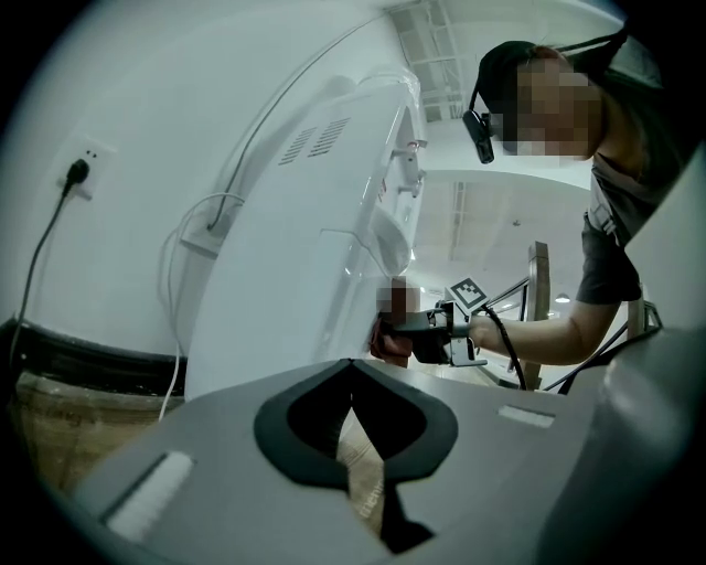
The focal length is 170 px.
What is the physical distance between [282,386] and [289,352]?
3.59 inches

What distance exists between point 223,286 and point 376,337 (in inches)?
10.18

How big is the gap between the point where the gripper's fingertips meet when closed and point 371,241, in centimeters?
13.3

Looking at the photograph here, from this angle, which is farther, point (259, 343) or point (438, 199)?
point (438, 199)

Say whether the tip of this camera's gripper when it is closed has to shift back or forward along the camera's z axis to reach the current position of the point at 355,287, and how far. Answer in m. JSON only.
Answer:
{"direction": "forward", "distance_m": 0.071}

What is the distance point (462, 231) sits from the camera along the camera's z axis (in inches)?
168.76

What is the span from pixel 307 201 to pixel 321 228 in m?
0.059

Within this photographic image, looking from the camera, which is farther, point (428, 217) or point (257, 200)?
point (428, 217)

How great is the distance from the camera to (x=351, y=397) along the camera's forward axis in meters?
0.096

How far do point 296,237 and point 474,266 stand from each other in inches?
279.40

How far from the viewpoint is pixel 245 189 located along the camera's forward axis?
0.992 feet

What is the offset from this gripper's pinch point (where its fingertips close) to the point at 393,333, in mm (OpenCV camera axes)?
(61, 36, 157)

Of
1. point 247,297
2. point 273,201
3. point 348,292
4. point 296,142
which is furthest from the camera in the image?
point 296,142

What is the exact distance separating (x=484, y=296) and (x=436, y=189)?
3.972m

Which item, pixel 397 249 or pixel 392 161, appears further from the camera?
pixel 392 161

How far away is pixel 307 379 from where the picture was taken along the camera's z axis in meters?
0.076

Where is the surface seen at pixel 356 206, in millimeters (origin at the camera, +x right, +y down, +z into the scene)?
(6, -81, 173)

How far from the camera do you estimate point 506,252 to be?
4168mm

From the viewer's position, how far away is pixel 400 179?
14.14 inches

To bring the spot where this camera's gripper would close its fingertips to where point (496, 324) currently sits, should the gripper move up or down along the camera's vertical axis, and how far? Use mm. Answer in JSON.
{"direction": "down", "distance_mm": 30}

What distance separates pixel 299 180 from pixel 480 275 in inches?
287.52

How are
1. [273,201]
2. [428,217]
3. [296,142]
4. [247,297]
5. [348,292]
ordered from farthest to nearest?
[428,217] → [296,142] → [273,201] → [247,297] → [348,292]

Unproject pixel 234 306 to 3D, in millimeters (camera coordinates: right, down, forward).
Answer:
(-162, 36, 202)

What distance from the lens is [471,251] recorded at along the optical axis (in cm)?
495.9

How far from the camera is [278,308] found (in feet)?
0.560

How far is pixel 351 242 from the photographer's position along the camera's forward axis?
0.166m

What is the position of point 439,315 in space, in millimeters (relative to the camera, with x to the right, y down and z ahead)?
(160, 63, 280)
